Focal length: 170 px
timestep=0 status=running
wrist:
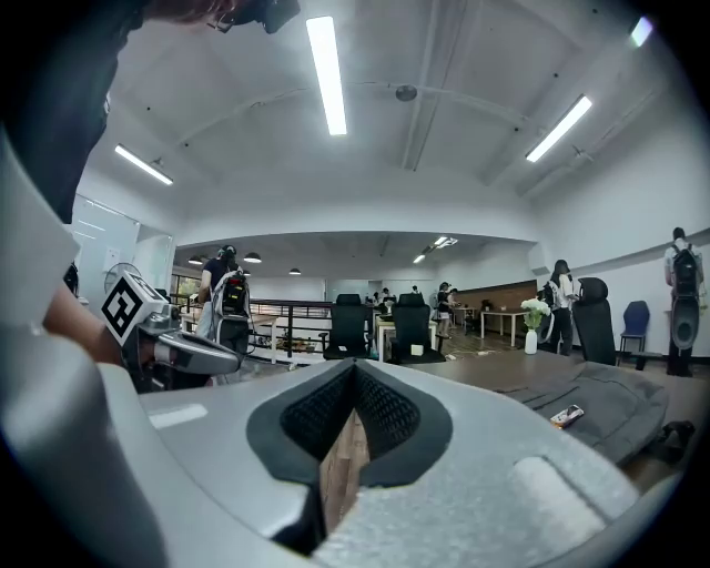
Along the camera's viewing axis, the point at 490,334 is 369 cm out.
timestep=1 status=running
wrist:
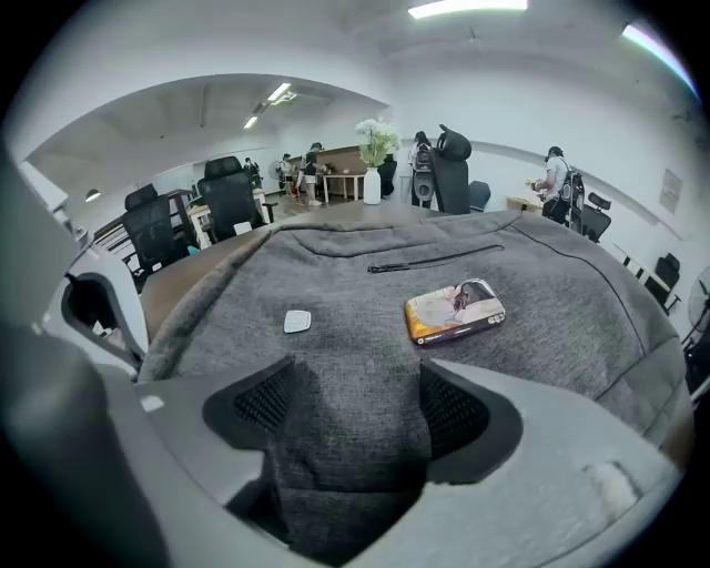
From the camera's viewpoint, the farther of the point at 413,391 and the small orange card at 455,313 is the small orange card at 455,313.
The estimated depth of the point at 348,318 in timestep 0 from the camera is 214 cm.
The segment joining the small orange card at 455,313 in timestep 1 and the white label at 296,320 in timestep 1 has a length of 11 cm.
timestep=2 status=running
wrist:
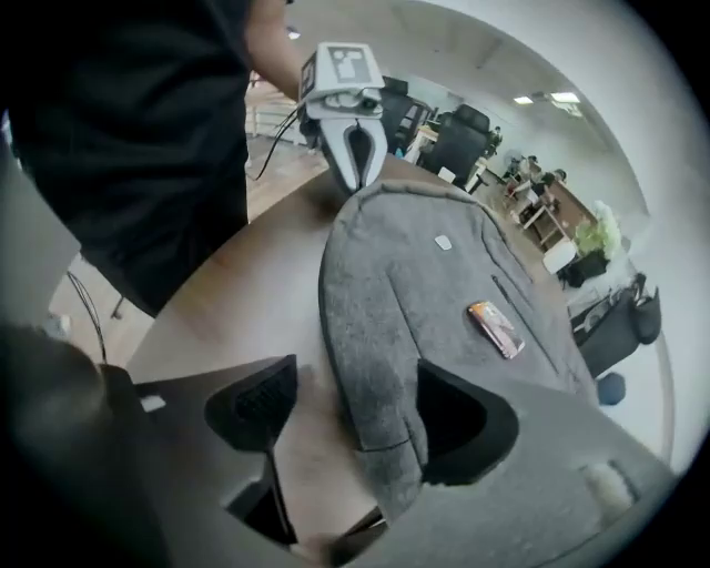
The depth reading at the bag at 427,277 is 17 cm.
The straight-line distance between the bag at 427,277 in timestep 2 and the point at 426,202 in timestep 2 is 15 cm.
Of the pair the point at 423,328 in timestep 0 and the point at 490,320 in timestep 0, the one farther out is the point at 490,320 in timestep 0.
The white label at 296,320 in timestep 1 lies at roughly 11 cm from the camera.
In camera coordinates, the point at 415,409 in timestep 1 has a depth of 7 cm.
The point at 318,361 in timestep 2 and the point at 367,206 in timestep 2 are 19 cm apart.
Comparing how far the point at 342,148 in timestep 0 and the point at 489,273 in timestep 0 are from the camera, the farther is the point at 489,273 in timestep 0.
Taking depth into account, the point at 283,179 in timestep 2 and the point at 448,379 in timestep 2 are 196 cm apart.
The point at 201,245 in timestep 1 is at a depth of 128 cm.
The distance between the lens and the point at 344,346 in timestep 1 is 10 cm.
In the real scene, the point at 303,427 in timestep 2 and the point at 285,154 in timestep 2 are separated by 256 cm, point to point.
